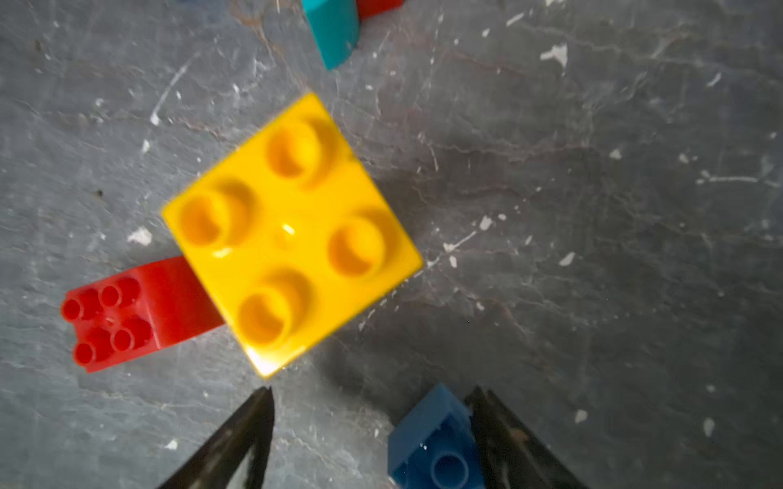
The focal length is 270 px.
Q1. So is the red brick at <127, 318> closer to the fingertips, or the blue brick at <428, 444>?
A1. blue brick

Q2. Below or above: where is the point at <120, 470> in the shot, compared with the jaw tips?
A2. below

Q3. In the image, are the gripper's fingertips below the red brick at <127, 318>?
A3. yes

